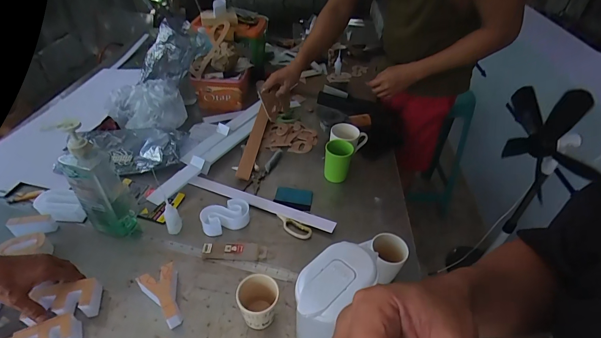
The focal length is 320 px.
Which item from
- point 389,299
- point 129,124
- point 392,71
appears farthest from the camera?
point 129,124

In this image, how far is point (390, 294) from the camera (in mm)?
194

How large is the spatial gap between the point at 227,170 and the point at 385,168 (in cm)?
49.8

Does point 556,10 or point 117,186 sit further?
point 556,10

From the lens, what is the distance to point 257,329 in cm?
60.6

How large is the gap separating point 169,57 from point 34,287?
0.79m

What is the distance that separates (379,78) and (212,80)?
1.946ft

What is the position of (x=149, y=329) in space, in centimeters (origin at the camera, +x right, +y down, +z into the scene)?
(-28.2, 30.0, 60.1)

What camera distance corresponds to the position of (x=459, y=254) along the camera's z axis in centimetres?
156.2

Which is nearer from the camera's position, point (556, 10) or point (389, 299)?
point (389, 299)

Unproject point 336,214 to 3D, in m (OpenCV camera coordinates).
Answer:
(0.092, 0.115, 0.815)

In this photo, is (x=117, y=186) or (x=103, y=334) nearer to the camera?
(x=103, y=334)

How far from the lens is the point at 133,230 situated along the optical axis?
76.6cm

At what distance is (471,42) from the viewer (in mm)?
867

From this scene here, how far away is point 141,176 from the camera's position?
2.977ft

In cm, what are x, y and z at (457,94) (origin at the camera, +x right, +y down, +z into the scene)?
(51.5, -24.4, 105.7)

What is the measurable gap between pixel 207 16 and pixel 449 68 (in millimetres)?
1057

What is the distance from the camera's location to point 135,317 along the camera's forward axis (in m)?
0.62

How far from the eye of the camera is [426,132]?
3.819 feet

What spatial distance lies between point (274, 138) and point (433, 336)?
36.75 inches

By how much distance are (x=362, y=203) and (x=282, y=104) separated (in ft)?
1.52

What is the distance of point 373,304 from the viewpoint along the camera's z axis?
0.19 meters

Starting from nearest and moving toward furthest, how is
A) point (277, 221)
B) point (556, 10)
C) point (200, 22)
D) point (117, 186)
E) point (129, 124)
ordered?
point (117, 186) < point (277, 221) < point (129, 124) < point (200, 22) < point (556, 10)
